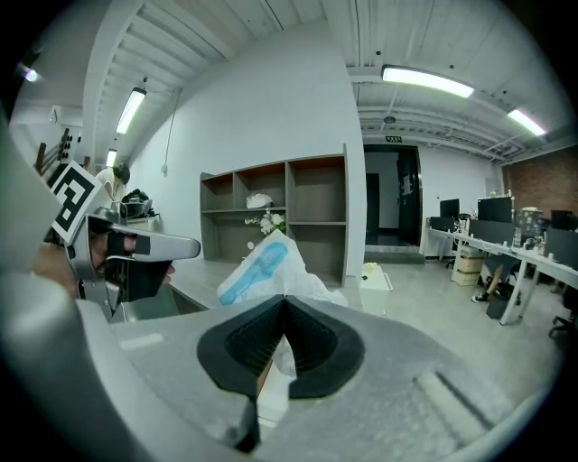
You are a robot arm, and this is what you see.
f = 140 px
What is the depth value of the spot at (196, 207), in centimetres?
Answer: The z-distance from the camera to the spot at (196, 207) is 100.6 centimetres.
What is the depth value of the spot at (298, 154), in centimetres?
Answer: The z-distance from the camera to the spot at (298, 154) is 66.0 centimetres.
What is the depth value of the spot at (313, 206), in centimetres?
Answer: The z-distance from the camera to the spot at (313, 206) is 65.7 centimetres.
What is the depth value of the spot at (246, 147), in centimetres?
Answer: The z-distance from the camera to the spot at (246, 147) is 76.9 centimetres.
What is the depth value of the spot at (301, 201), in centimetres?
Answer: The z-distance from the camera to the spot at (301, 201) is 67.6 centimetres.
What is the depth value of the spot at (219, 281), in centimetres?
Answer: The z-distance from the camera to the spot at (219, 281) is 58.0 centimetres.
